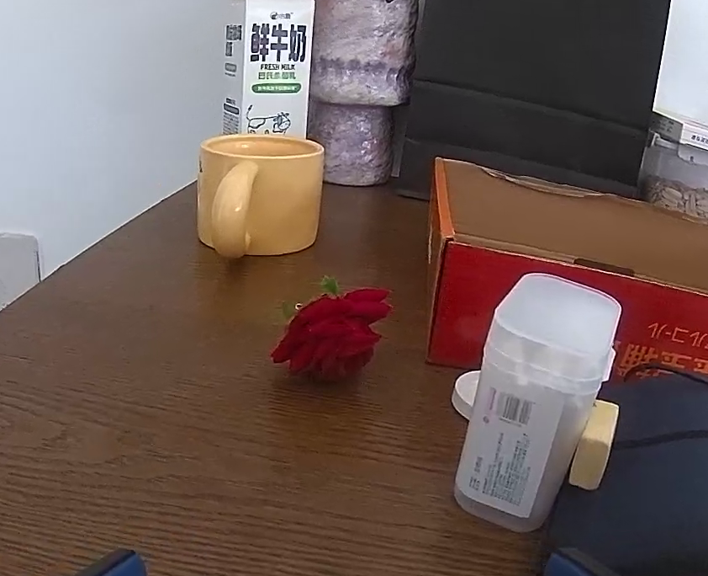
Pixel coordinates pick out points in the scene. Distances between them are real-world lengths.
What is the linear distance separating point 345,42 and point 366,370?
42.0 cm

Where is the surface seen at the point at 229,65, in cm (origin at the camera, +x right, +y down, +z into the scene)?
(-12.7, -23.6, 62.1)

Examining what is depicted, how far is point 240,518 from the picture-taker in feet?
0.723

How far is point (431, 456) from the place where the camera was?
267mm

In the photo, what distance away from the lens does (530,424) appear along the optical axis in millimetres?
204

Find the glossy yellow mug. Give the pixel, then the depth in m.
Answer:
(262,196), 0.445 m

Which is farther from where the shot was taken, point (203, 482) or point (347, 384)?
point (347, 384)

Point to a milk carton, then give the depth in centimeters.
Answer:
(271, 57), 59.6 centimeters

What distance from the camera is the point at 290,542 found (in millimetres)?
211

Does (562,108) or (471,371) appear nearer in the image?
(471,371)

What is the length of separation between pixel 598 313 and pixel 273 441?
0.477 feet

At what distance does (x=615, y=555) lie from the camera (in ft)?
0.585

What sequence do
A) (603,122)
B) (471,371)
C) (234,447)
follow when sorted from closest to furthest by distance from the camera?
(234,447), (471,371), (603,122)

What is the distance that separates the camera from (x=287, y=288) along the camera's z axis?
16.45 inches

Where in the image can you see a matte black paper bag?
[544,40]

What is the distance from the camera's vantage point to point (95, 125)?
82.9cm

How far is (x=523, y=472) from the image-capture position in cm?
21.1

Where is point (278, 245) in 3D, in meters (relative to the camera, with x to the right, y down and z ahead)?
(-0.056, -0.032, 0.469)

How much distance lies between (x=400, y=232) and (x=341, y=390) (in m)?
0.272

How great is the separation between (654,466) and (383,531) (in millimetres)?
106
